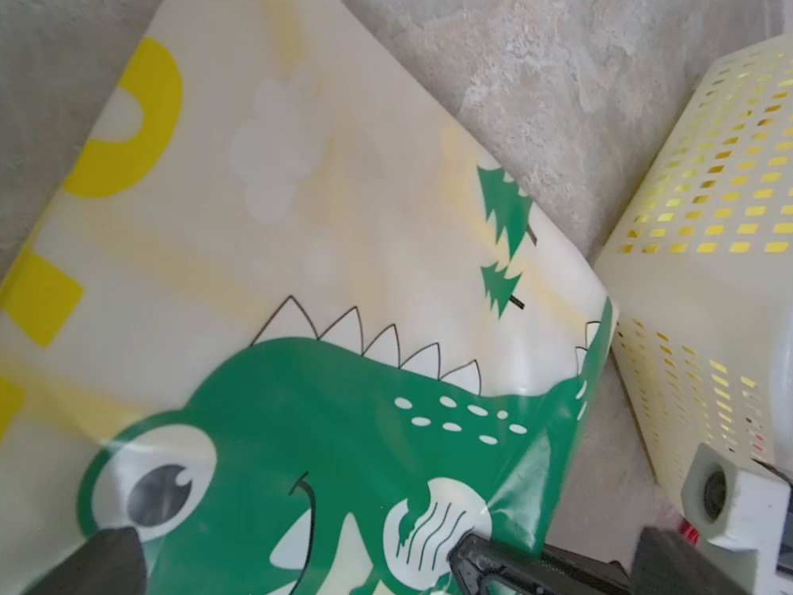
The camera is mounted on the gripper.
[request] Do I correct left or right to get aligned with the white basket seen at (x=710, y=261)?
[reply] Right
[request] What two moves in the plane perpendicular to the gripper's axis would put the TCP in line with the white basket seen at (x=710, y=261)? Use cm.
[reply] 13.8 cm to the right, 2.5 cm down
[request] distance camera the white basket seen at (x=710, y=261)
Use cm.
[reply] About 23.3 cm
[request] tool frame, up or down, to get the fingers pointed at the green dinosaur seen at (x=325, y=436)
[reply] Down
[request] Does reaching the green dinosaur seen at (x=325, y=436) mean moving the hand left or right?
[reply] Left
